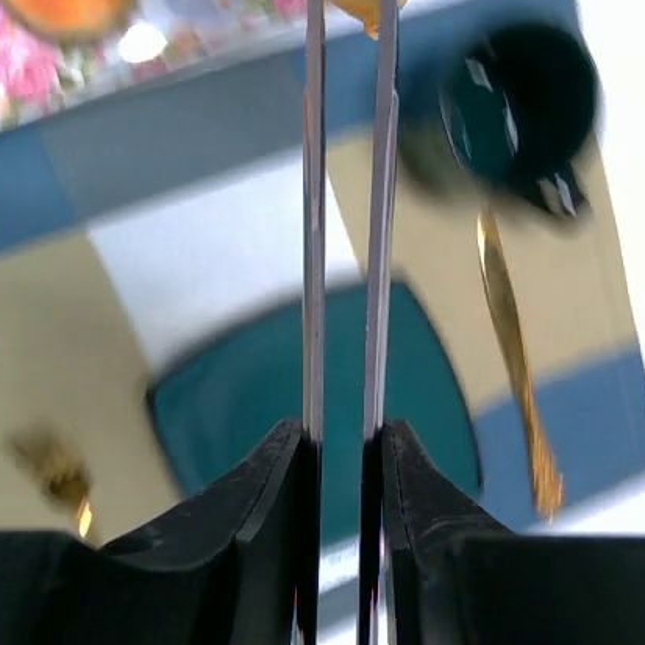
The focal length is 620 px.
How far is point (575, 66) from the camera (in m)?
0.308
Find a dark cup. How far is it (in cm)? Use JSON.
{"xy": [519, 99], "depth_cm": 35.2}
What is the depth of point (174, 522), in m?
0.083
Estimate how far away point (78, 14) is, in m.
0.285
